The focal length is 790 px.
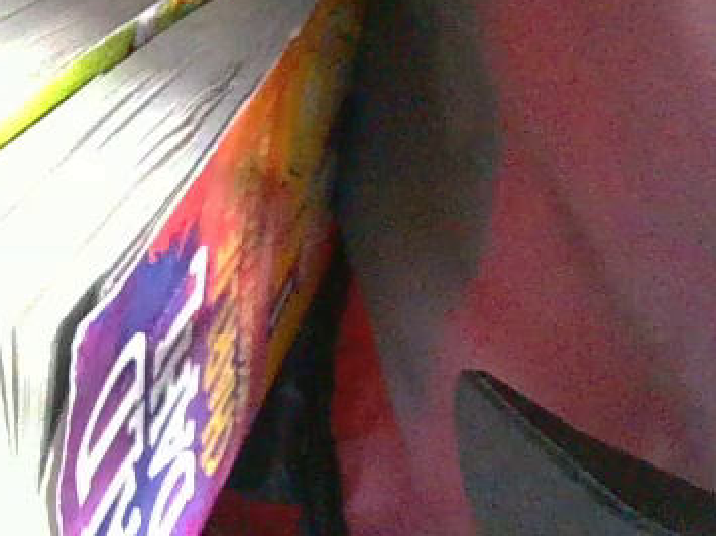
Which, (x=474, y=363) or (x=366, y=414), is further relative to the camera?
(x=366, y=414)

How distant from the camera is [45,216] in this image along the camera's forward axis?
9.4cm

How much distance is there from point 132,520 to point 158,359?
0.109 feet

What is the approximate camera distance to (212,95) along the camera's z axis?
12.6 cm

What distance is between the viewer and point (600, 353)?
0.152 meters

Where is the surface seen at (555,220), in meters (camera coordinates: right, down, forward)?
(0.037, -0.009, 0.153)

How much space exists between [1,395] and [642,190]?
0.336ft

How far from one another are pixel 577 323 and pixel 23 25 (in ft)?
0.370

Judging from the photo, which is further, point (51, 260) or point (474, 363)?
point (474, 363)

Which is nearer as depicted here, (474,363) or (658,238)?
(658,238)

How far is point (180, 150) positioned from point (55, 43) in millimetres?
30

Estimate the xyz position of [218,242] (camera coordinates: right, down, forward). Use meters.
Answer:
(-0.023, -0.004, 0.131)

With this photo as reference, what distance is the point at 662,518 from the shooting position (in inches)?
3.21

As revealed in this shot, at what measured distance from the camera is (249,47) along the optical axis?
0.458ft

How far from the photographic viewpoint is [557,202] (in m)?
0.150

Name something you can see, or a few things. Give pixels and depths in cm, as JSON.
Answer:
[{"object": "glossy purple-and-orange paperback", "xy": [208, 279], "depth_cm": 13.1}]

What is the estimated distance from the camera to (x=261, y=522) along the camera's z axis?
0.231m

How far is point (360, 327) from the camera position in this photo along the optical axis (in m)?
0.240
